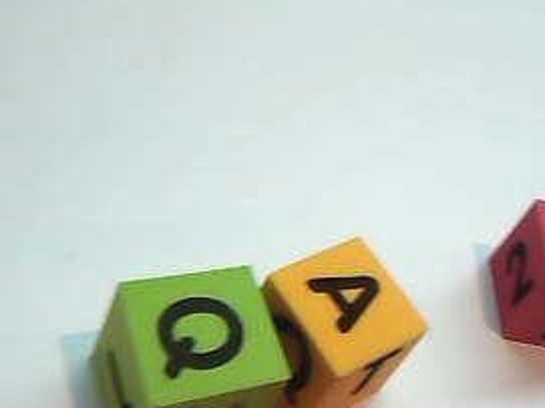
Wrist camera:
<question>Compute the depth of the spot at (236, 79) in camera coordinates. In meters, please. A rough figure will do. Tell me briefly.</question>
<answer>The spot at (236, 79) sits 0.50 m from the camera.</answer>
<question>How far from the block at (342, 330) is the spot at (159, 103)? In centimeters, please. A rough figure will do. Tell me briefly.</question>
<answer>The estimated distance from the block at (342, 330) to the spot at (159, 103) is 18 cm.</answer>
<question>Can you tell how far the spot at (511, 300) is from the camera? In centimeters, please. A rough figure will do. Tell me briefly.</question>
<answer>In camera coordinates, the spot at (511, 300) has a depth of 44 cm.</answer>
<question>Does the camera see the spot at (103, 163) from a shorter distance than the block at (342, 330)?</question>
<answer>nope</answer>
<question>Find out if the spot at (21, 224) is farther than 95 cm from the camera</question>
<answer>nope</answer>
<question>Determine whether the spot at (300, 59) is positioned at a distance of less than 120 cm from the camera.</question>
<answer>yep</answer>
